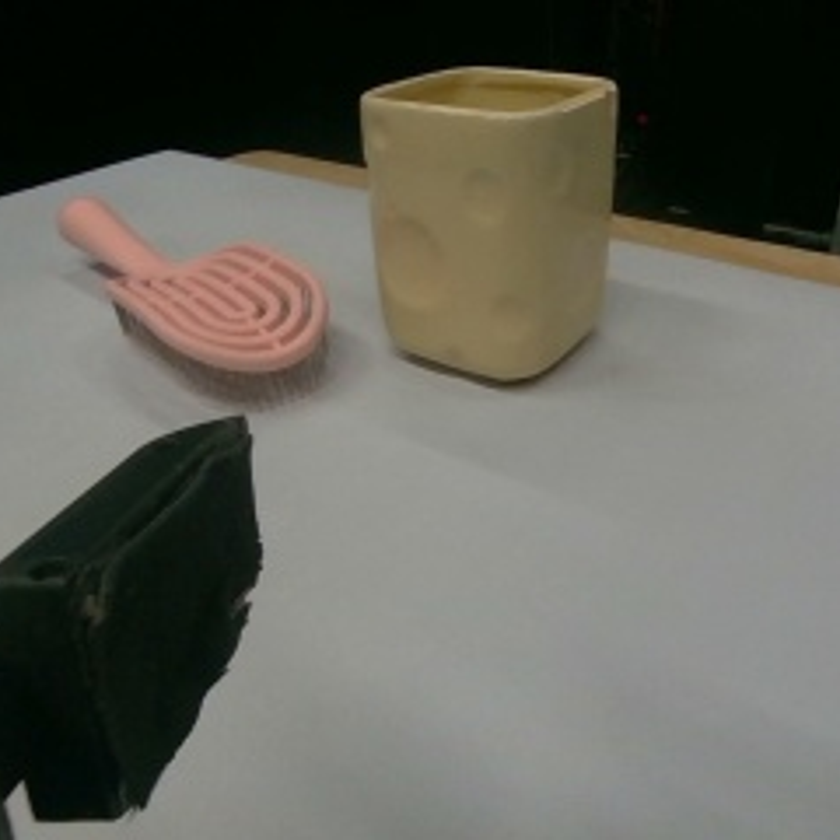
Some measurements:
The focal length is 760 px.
which direction does the pink hairbrush located at column 229, row 309 need to be dragged to reach the tan cup located at column 491, row 138, right or left?
right
Based on the photo, is the tan cup located at column 491, row 138 narrow enough to grip with fingers that open to 20 cm? (Y/N)
Y
in the photo, does the pink hairbrush located at column 229, row 309 have to go down or up to get to the tan cup located at column 491, row 138?
up
